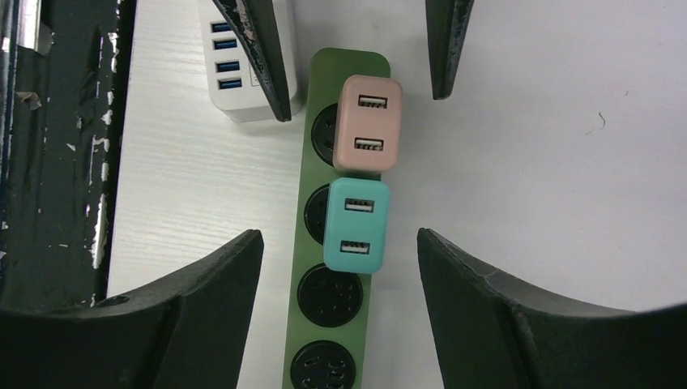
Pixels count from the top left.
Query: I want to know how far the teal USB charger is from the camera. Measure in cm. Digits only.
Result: 14.8
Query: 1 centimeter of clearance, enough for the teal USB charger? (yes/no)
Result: No
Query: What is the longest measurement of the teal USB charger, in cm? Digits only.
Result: 4.0
